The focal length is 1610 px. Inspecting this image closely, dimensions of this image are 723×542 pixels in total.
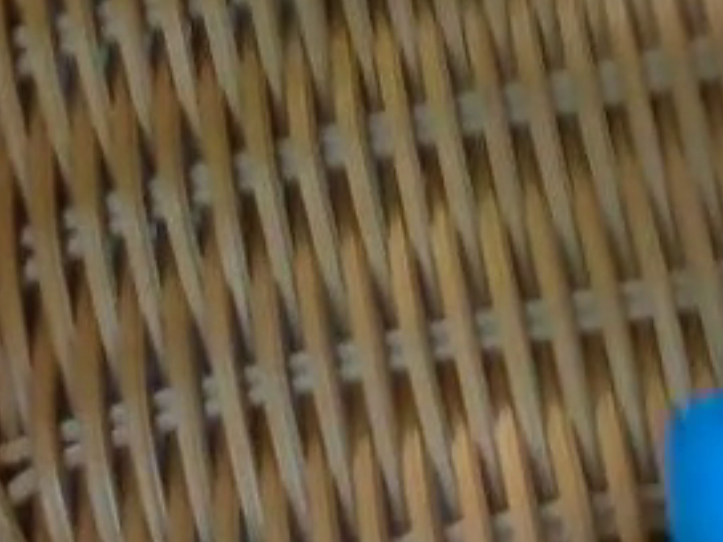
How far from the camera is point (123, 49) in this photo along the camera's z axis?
19.7 cm

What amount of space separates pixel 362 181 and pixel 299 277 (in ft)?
0.043

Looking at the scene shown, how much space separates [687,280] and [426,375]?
0.101 ft

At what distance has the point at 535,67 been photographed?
7.32 inches

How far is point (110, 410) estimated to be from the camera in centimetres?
18.7

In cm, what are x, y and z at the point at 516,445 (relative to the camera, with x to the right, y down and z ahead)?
(1.7, 1.9, 17.5)

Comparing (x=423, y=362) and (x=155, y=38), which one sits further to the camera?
(x=155, y=38)

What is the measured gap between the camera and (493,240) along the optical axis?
0.182m

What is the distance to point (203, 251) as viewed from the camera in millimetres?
190

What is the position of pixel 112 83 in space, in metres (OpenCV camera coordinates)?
(-0.029, -0.022, 0.197)

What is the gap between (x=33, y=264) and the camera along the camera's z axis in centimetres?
19.2

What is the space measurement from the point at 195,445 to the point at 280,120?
0.040 metres

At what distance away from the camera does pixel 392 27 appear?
0.629 ft

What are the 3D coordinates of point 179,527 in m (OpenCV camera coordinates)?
(-0.020, 0.028, 0.180)

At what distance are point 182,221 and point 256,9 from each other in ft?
0.090

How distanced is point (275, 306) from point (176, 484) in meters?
0.023

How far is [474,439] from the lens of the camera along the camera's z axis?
0.177 metres

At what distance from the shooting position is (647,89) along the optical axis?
18.2 centimetres
